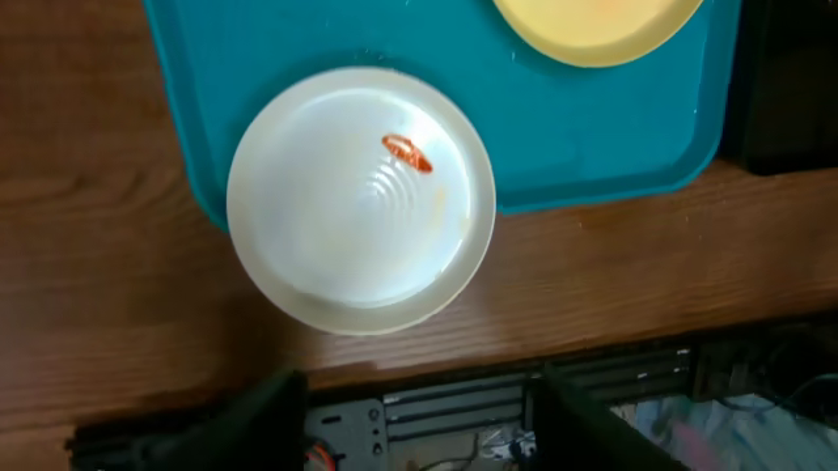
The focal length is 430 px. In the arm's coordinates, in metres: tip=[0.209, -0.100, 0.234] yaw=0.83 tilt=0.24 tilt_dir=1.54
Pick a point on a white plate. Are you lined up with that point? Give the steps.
White plate: at (360, 196)
Where the gripper would land: (363, 188)
Error right in the image ≈ -0.002 m
Error up in the image ≈ -0.006 m
Image right, in the arm's axes = (cos(yaw), sin(yaw)) = (cos(0.83), sin(0.83)) = (0.675, 0.738)
Image up, in the arm's axes = (-sin(yaw), cos(yaw)) = (-0.738, 0.675)
Move = error right * image right + error up * image up = -0.002 * (0.675, 0.738) + (-0.006) * (-0.738, 0.675) = (0.003, -0.006) m
Goal = tip + move = (0.209, -0.100) + (0.003, -0.006) = (0.212, -0.106) m
Distance to move = sqrt(0.003^2 + (-0.006)^2) = 0.007 m
Lined up (within 0.02 m)? 0.007 < 0.02, so yes
